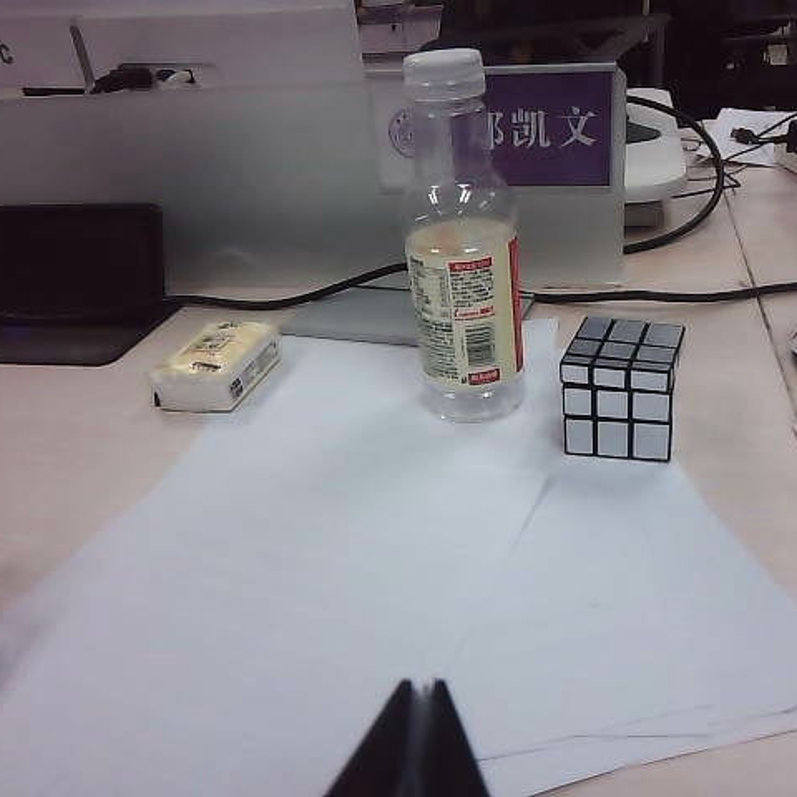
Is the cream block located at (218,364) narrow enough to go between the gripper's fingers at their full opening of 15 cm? yes
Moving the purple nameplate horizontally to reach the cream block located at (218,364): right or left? left
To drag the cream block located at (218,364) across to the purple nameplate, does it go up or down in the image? up
